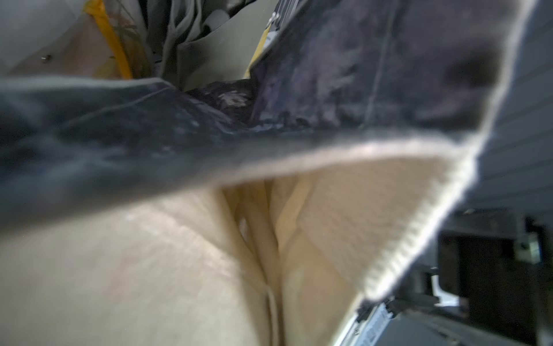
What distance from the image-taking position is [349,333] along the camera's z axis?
45.0 centimetres
